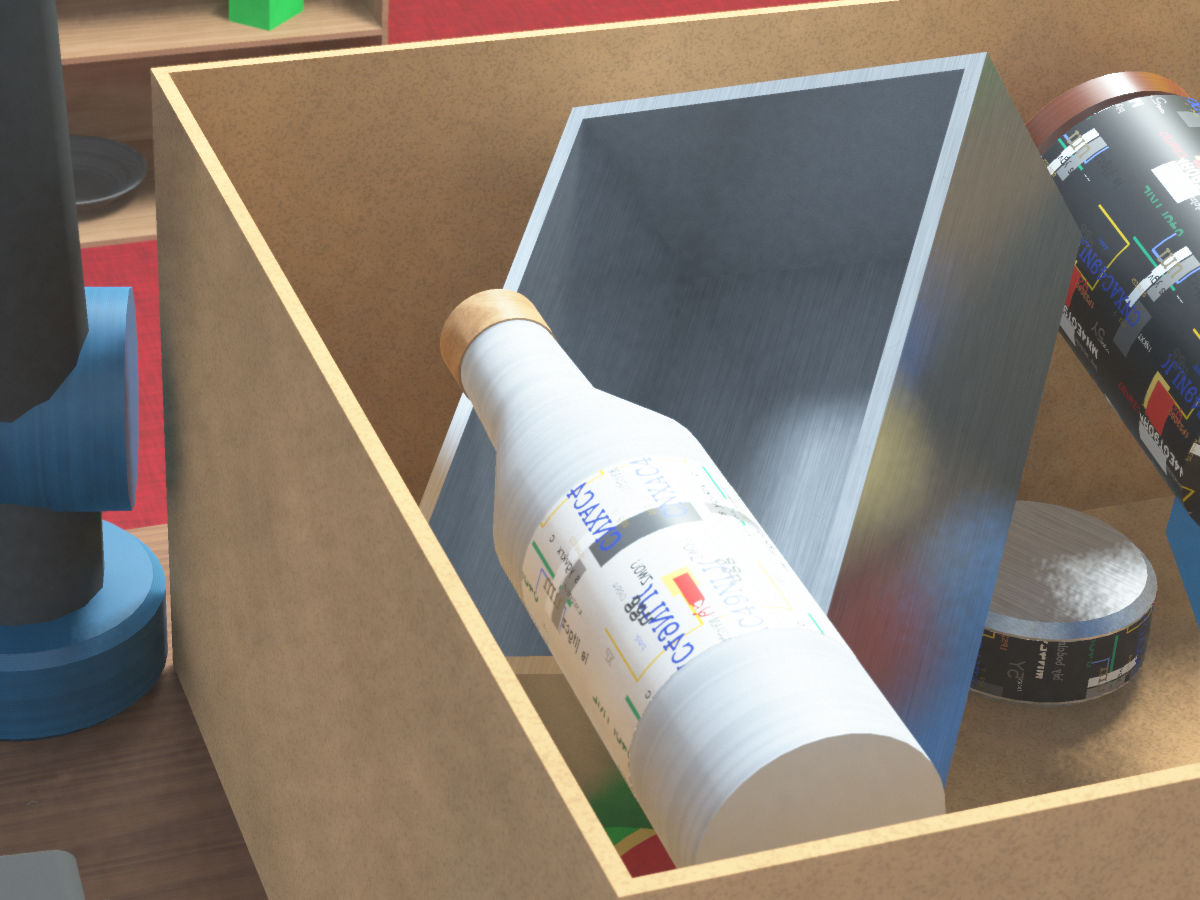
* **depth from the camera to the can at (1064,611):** 94.2 centimetres.
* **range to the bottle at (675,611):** 63.7 centimetres.
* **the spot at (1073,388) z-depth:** 103.2 centimetres.
